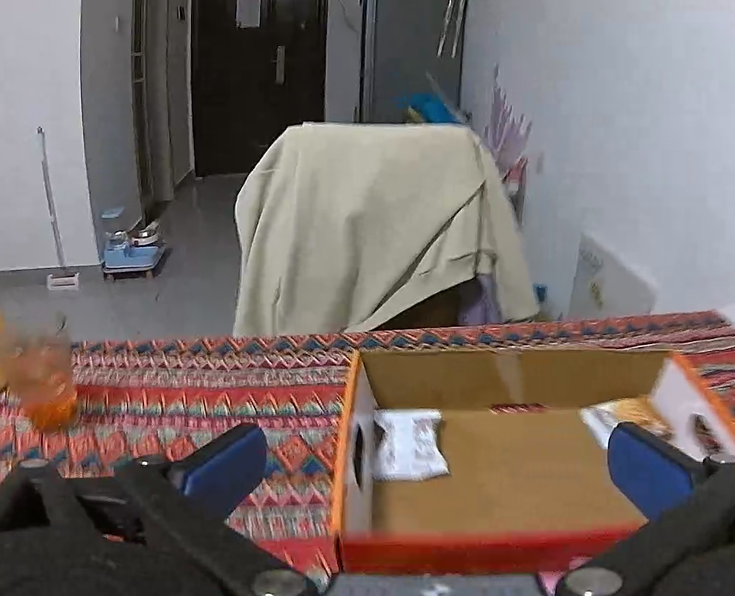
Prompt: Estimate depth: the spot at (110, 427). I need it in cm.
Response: Roughly 48.8 cm

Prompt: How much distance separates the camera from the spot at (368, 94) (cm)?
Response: Roughly 282.4 cm

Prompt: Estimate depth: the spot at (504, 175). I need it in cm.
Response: Roughly 218.7 cm

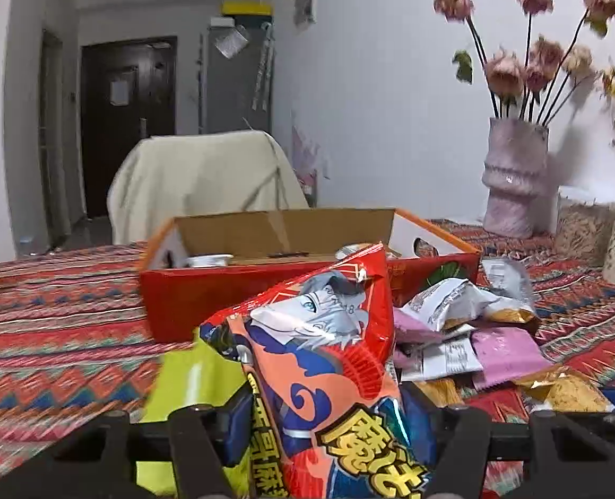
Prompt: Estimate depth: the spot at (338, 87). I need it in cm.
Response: Roughly 179.5 cm

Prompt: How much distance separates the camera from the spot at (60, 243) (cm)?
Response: Roughly 333.0 cm

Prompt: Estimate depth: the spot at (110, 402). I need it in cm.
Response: Roughly 25.1 cm

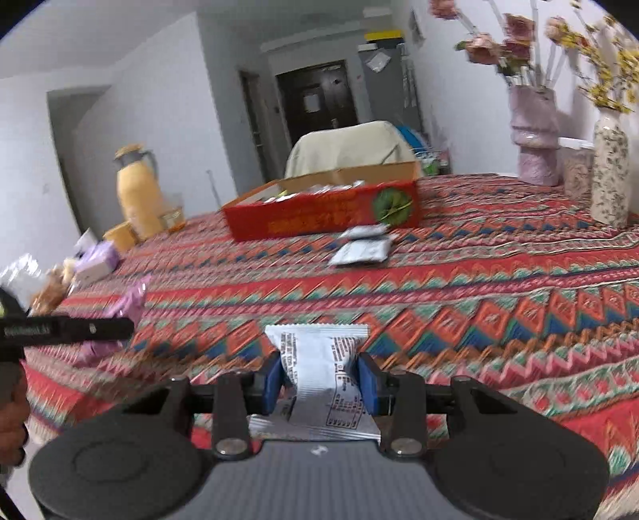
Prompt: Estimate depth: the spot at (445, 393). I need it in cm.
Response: Roughly 8.4 cm

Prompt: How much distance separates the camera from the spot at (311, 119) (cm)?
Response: Roughly 425.1 cm

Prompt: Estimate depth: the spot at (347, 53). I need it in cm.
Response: Roughly 355.1 cm

